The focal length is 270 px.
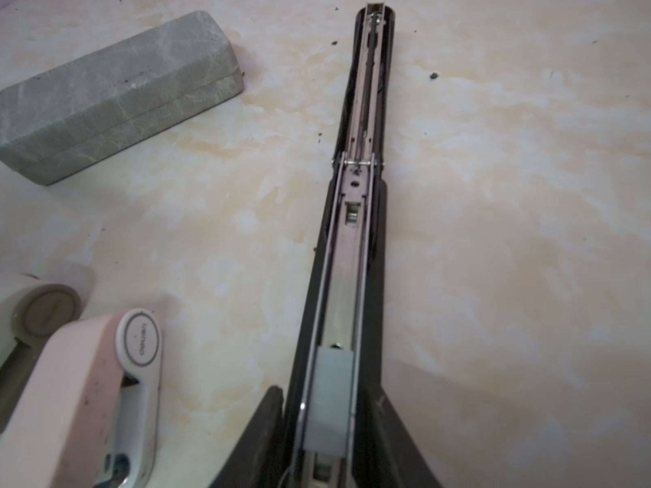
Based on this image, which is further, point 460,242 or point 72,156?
point 72,156

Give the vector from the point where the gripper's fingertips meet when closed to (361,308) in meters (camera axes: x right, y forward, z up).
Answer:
(0.015, 0.001, 0.030)

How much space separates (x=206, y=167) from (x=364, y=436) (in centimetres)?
16.6

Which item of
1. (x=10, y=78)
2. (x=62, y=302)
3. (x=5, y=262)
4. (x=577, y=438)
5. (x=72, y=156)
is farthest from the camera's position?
(x=10, y=78)

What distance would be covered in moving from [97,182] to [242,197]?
10.7cm

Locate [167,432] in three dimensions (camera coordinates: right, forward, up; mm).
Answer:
(-64, 110, -72)

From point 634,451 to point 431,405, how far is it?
0.07 meters

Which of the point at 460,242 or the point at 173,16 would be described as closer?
the point at 460,242

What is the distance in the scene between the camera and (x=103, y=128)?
178 mm

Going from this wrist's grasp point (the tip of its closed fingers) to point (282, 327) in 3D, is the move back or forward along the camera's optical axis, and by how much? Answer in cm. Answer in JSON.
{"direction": "forward", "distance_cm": 3.0}

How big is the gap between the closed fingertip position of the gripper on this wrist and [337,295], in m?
0.03

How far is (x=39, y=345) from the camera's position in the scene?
4.87 inches

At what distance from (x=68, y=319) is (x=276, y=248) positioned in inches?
4.21

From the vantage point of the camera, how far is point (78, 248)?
0.522 ft

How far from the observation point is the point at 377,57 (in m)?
0.17

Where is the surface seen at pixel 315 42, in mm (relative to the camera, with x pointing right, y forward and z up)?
(-8, 235, 162)

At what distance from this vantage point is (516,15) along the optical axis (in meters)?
0.22

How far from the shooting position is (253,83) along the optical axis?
217mm

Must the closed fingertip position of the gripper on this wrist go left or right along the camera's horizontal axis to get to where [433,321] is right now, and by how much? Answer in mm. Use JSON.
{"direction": "right", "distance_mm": 49}

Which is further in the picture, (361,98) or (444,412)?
(361,98)

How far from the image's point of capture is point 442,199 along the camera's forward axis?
14.8 cm

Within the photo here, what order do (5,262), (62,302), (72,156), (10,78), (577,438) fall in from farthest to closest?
(10,78)
(72,156)
(5,262)
(62,302)
(577,438)

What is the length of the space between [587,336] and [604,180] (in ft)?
0.27

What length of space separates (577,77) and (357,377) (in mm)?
230

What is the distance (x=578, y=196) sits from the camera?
0.459ft

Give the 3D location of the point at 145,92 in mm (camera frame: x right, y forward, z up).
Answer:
(-118, 177, 92)

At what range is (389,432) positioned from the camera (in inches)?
2.78
